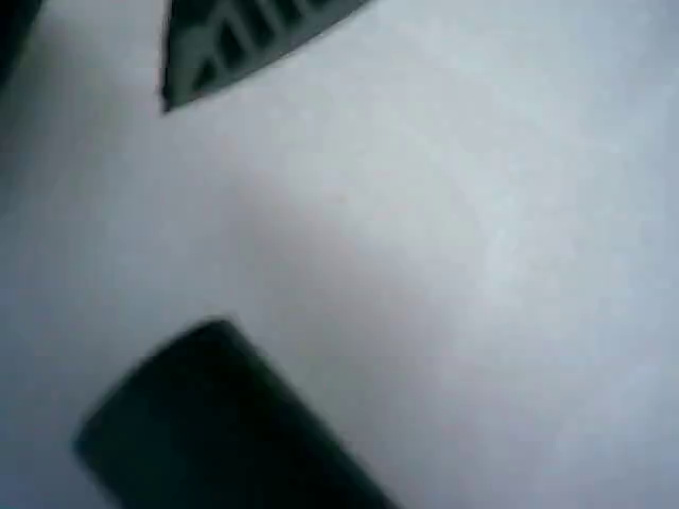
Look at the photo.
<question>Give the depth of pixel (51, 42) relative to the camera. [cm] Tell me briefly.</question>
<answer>Looking through the camera, pixel (51, 42) is about 12.2 cm away.</answer>
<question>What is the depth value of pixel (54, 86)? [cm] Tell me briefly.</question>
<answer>From the viewpoint of this photo, pixel (54, 86) is 12.7 cm away.</answer>
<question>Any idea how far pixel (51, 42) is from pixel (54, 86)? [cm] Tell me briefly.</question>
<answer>The distance of pixel (51, 42) from pixel (54, 86) is about 1.1 cm.</answer>
